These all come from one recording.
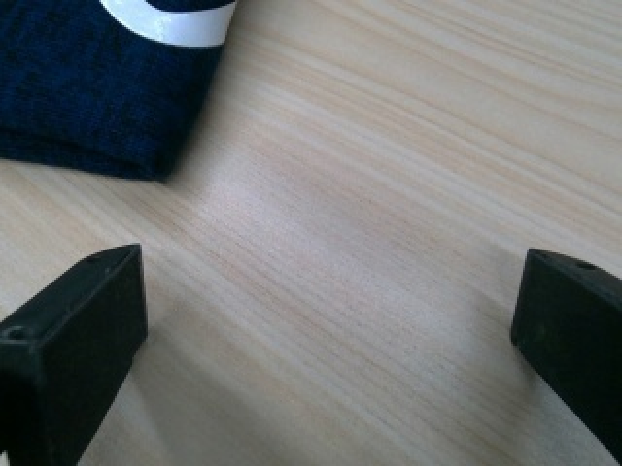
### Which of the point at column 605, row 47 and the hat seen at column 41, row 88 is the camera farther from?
Of the point at column 605, row 47 and the hat seen at column 41, row 88, the one with the larger depth is the point at column 605, row 47.

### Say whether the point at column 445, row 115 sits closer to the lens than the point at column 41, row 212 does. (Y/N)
N.

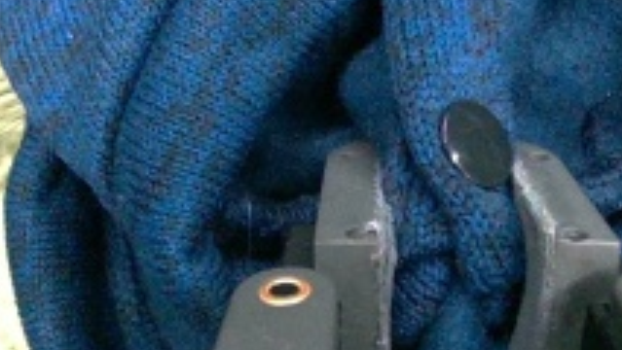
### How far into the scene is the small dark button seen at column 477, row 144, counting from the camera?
In this image, the depth of the small dark button seen at column 477, row 144 is roughly 9.1 centimeters.

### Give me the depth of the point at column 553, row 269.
The distance between the lens and the point at column 553, row 269 is 7.8 centimeters.

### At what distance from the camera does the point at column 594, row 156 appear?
The point at column 594, row 156 lies at roughly 11.0 centimeters from the camera.

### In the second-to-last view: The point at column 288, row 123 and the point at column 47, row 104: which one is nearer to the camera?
Checking the point at column 288, row 123 against the point at column 47, row 104, the one with less depth is the point at column 47, row 104.

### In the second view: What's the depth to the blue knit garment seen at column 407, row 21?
The distance from the camera to the blue knit garment seen at column 407, row 21 is 9.2 centimeters.

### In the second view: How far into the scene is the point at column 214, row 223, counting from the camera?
The camera sees the point at column 214, row 223 at a depth of 10.1 centimeters.

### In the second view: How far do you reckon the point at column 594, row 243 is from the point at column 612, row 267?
Measured in 3D, the distance from the point at column 594, row 243 to the point at column 612, row 267 is 0.4 centimeters.

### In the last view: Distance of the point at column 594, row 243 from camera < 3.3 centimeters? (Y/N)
N.

